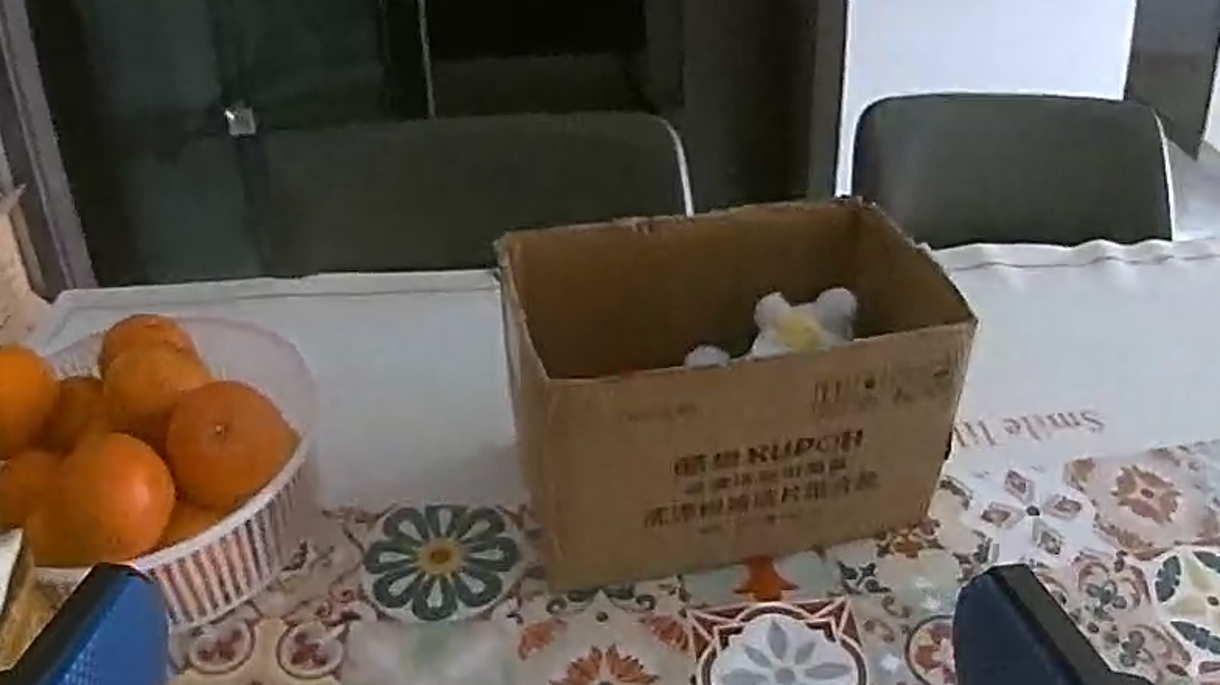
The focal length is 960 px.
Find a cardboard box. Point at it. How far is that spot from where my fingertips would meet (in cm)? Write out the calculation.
Where the fingertips would meet: pixel (558, 550), depth ≈ 13.1 cm
Cardboard box: pixel (661, 468), depth ≈ 47.2 cm
Ahead = object depth - fingertip depth = 47.2 - 13.1 = 34.1 cm
Right of the fingertips ≈ 5.1 cm
Down from the fingertips ≈ 4.9 cm
Straight-line distance = √(ahead² + right² + down²) = √(34.1² + 5.1² + 4.9²) = 34.8 cm
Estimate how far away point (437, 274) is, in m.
0.831
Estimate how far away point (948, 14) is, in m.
1.524
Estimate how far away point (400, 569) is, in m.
0.537
